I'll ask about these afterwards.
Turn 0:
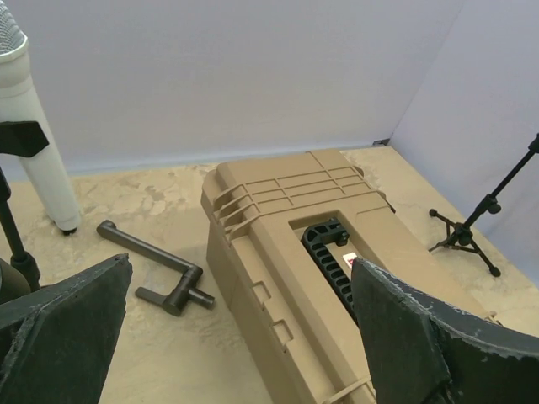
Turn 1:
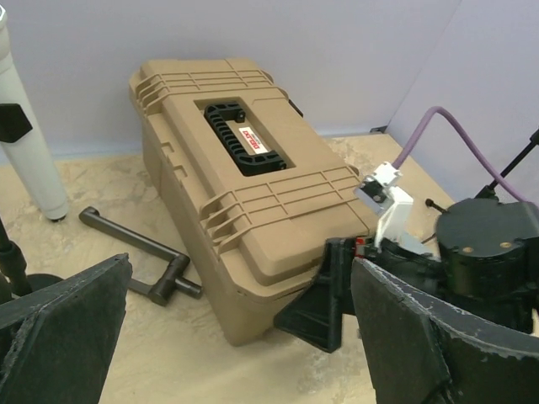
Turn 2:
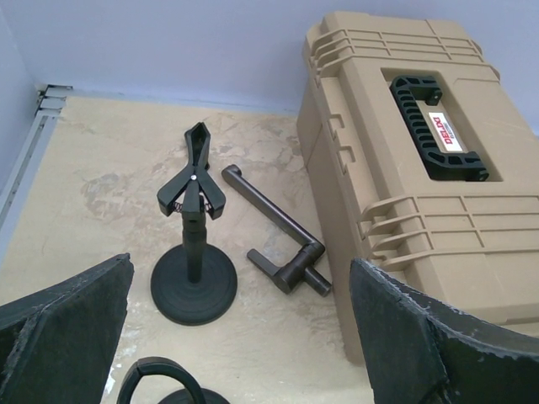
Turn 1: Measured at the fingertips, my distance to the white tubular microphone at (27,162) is 26.1 centimetres.
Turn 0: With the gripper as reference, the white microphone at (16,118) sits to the left.
